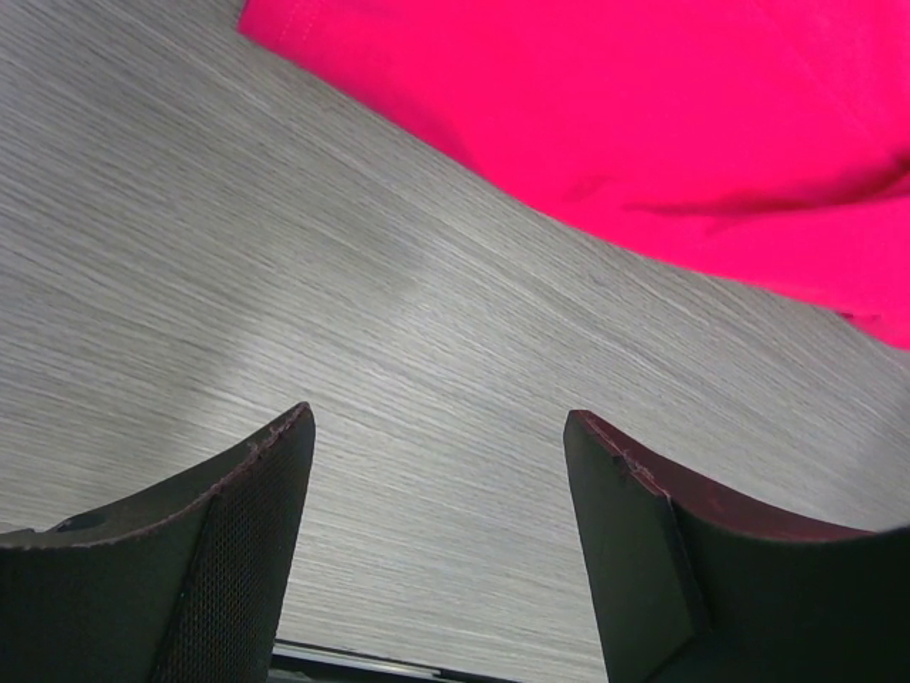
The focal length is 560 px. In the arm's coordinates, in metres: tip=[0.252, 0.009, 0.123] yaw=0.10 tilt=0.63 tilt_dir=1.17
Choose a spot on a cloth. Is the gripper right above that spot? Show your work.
Cloth: pixel (725, 138)
Going straight down, the gripper lands at: (362, 309)
Offset right in the picture ≈ 0.185 m
Offset up in the picture ≈ 0.074 m
Picture right, in the arm's axes = (cos(yaw), sin(yaw)) = (cos(0.10), sin(0.10)) = (0.995, 0.100)
Picture up, in the arm's axes = (-sin(yaw), cos(yaw)) = (-0.100, 0.995)
Move = offset right · picture right + offset up · picture up = 0.185 · (0.995, 0.100) + 0.074 · (-0.100, 0.995) = (0.177, 0.092) m
New position = tip + move = (0.252, 0.009) + (0.177, 0.092) = (0.429, 0.101) m
Distance to move = √(0.177² + 0.092²) = 0.199 m
Lined up (within 0.02 m)? 0.199 ≥ 0.02, so no
